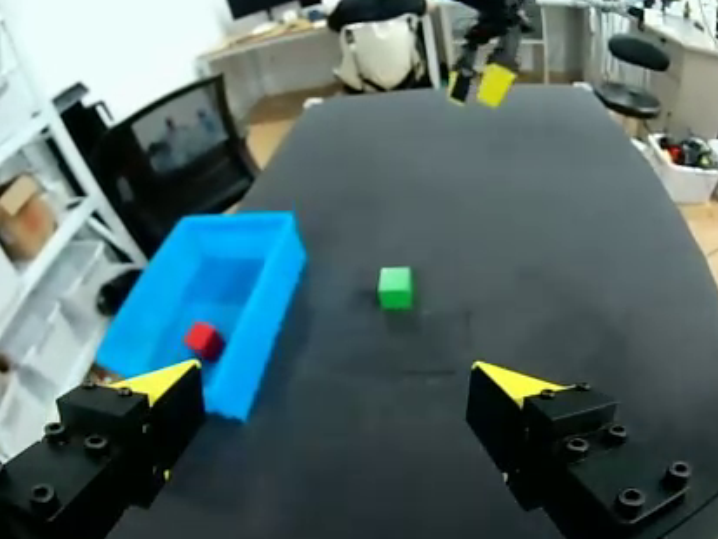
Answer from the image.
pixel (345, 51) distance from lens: 177.8 centimeters
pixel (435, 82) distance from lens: 221.4 centimeters
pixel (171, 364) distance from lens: 36.8 centimeters
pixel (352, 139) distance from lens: 65.8 centimeters
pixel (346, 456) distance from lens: 27.8 centimeters
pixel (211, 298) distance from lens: 43.3 centimeters
